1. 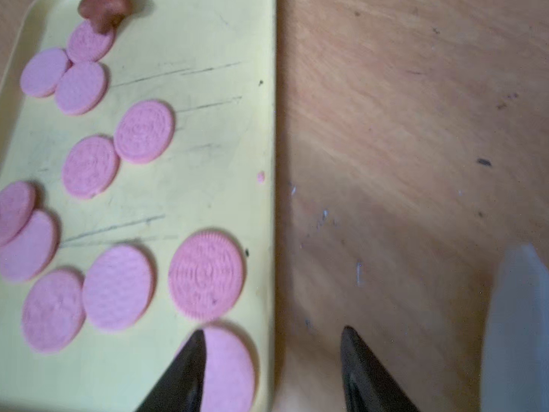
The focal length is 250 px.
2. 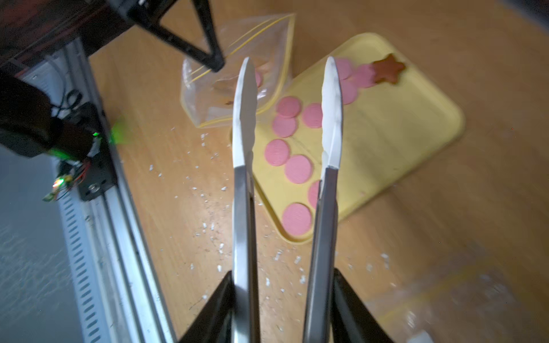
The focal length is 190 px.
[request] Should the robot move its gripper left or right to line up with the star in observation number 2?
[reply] right
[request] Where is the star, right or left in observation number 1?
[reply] left
